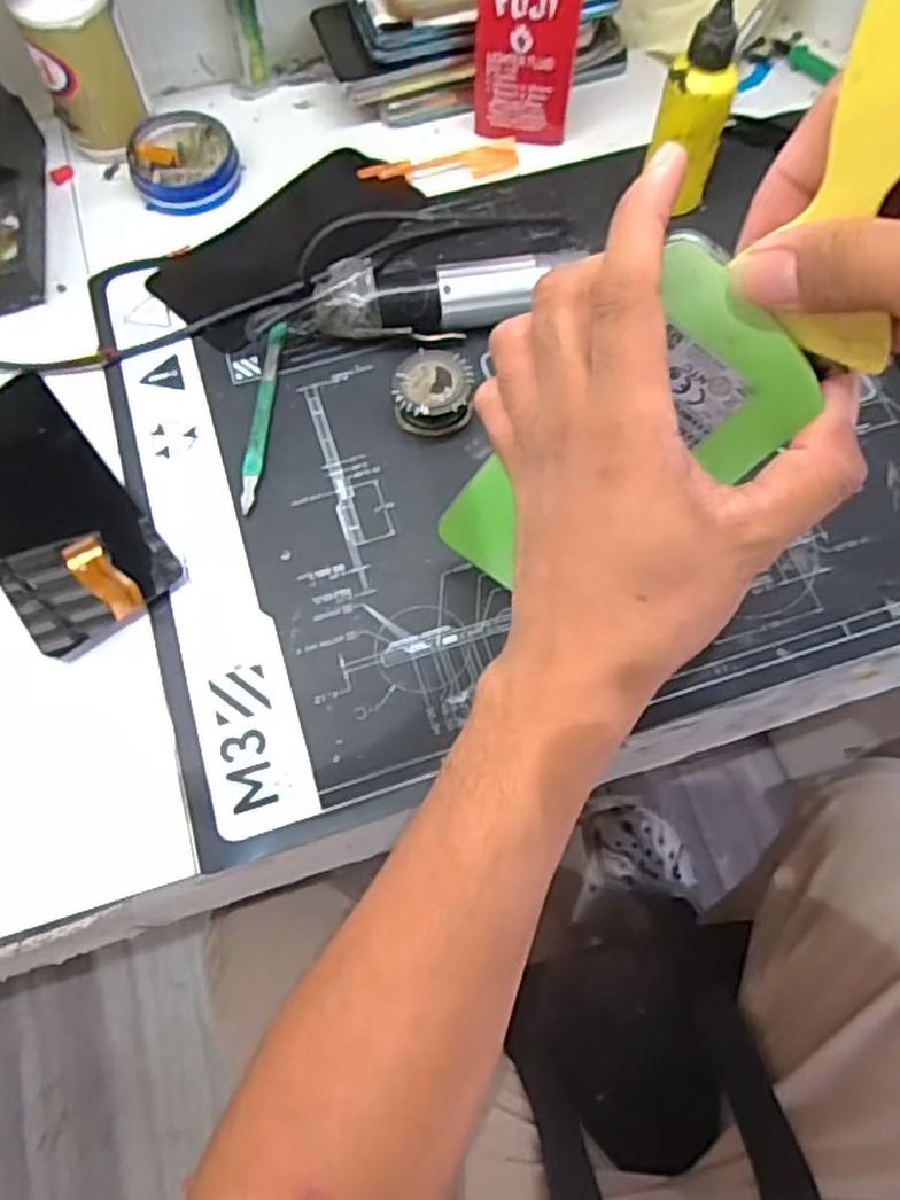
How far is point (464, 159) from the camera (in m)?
0.481
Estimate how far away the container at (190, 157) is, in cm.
47.8
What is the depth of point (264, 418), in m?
0.408
